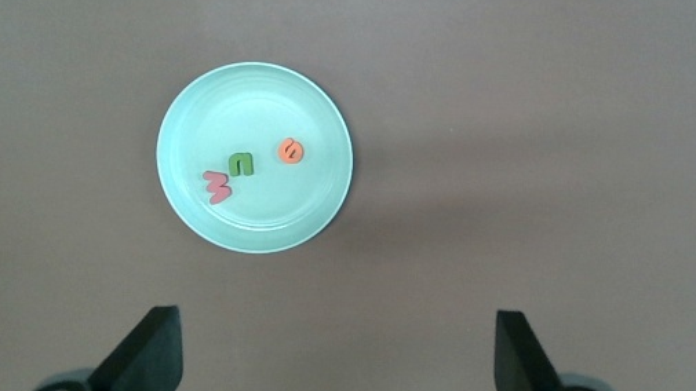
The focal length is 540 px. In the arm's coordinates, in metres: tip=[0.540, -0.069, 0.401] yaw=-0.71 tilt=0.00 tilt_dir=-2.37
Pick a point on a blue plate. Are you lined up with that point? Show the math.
Blue plate: at (254, 139)
Where the gripper would land: (364, 139)
Offset right in the picture ≈ -0.115 m
Offset up in the picture ≈ 0.002 m
Picture right, in the arm's axes = (cos(yaw), sin(yaw)) = (cos(-0.71), sin(-0.71)) = (0.758, -0.652)
Picture up, in the arm's axes = (-sin(yaw), cos(yaw)) = (0.652, 0.758)
Move = offset right * picture right + offset up * picture up = -0.115 * (0.758, -0.652) + 0.002 * (0.652, 0.758) = (-0.086, 0.076) m
New position = tip + move = (0.540, -0.069) + (-0.086, 0.076) = (0.454, 0.007) m
Length of the move = sqrt((-0.086)^2 + 0.076^2) = 0.115 m
Lined up (within 0.02 m)? 0.115 >= 0.02, so no
